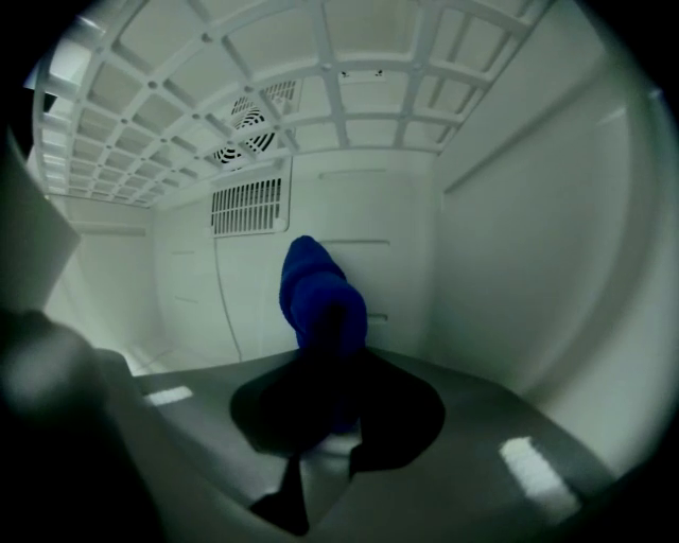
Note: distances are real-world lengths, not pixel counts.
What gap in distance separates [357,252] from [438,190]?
7.9 cm

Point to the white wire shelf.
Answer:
[317,75]

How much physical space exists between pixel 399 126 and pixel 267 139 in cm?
11.7

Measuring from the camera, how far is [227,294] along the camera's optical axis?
14.6 centimetres

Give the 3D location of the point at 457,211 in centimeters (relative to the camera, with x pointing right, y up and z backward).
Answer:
(7.0, 3.4, -8.2)

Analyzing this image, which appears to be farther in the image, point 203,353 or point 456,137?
point 203,353

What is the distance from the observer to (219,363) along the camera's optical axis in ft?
0.502

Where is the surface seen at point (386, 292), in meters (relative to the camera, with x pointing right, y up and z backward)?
(0.036, -0.019, -0.126)

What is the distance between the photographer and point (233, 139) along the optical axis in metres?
0.073

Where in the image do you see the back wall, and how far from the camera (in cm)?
(361, 265), 12.8 cm

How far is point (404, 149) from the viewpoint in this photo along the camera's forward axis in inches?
3.66

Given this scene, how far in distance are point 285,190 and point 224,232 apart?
0.261 feet

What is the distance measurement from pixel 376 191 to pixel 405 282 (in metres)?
0.077

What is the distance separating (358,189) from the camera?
0.123m

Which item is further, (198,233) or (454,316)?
(198,233)

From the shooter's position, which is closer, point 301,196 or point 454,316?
point 454,316

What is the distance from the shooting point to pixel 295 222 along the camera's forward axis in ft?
0.436

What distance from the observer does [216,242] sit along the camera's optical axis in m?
0.145

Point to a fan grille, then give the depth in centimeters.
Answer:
(249, 205), 13.7 centimeters

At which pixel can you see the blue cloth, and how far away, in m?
(317, 297), 0.086 m

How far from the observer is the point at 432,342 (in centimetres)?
11.2
